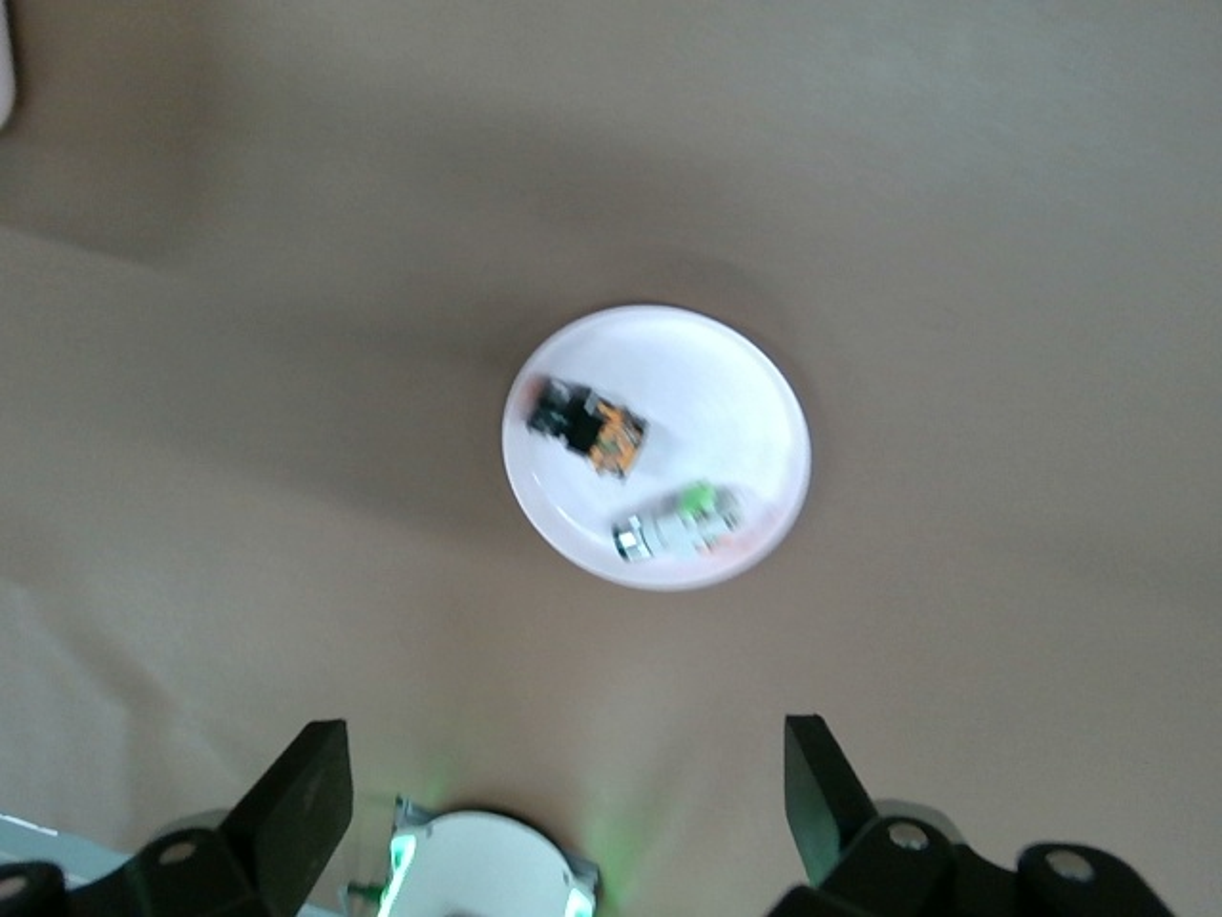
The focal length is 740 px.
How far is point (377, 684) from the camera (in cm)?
58.9
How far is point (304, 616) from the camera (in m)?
0.570
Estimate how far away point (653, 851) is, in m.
0.617
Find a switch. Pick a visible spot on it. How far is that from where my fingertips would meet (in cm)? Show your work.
Where the fingertips would meet: at (567, 730), depth ≈ 16.4 cm
Switch: at (594, 430), depth ≈ 43.6 cm
Ahead = object depth - fingertip depth = 43.6 - 16.4 = 27.2 cm
Right of the fingertips ≈ -0.1 cm
Down from the fingertips ≈ -7.8 cm
Distance = √(ahead² + right² + down²) = √(27.2² + (-0.1)² + (-7.8)²) = 28.3 cm
